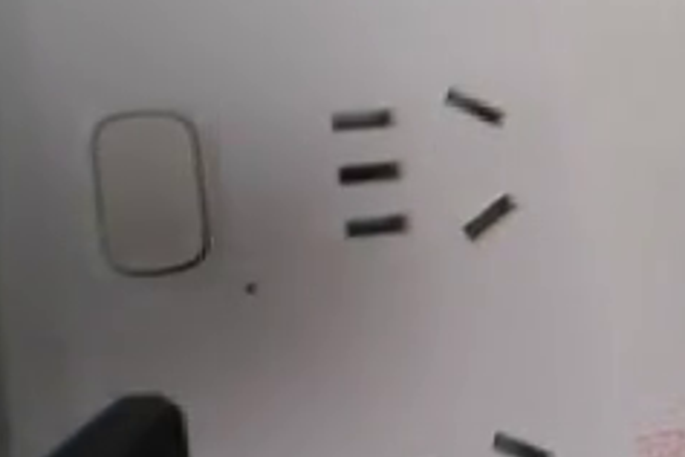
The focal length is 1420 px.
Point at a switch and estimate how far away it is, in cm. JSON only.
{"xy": [148, 163], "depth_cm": 15.3}
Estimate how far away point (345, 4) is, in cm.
16.3
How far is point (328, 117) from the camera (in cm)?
16.1
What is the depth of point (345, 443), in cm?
15.9
